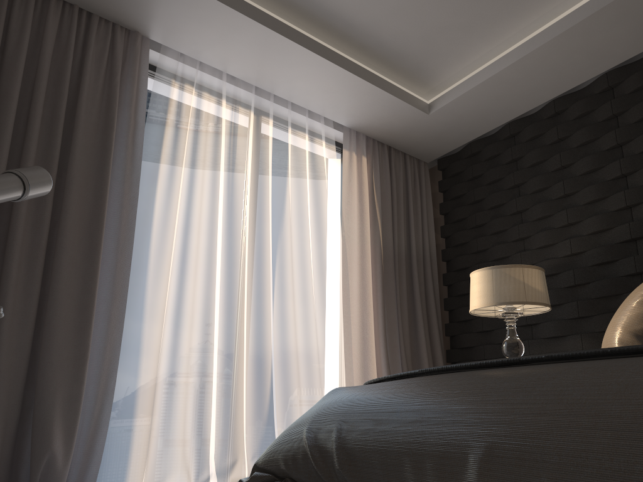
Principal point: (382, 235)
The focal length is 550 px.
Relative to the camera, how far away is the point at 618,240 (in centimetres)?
324

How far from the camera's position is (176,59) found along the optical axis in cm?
324

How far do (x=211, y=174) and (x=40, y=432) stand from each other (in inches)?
63.1

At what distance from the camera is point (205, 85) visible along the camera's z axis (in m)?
3.34

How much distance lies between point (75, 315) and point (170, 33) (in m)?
1.62

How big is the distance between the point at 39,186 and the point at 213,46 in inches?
58.3

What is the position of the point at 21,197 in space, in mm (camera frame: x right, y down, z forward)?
(-1313, -139, 2009)

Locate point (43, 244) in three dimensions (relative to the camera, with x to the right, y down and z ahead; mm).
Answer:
(-1501, 40, 2444)

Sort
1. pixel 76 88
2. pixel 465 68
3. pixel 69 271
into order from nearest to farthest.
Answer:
pixel 69 271 → pixel 76 88 → pixel 465 68

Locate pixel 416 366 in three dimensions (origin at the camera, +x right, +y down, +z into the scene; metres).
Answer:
(0.25, 0.97, 4.07)

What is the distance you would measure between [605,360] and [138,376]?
2.35 m

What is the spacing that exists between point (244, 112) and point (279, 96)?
1.15ft

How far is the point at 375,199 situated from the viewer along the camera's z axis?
417cm

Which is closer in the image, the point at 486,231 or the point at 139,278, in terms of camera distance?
the point at 139,278

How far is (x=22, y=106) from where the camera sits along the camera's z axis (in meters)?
2.61

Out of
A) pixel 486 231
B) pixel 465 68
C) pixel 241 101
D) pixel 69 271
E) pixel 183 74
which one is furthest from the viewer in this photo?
pixel 486 231

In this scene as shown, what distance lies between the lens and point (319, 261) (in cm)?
375

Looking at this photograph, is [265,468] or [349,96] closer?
[265,468]

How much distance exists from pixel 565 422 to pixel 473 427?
20 centimetres

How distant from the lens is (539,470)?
0.89m

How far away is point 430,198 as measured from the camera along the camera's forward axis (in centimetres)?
470

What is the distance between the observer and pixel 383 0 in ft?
10.2

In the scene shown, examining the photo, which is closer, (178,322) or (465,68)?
(178,322)
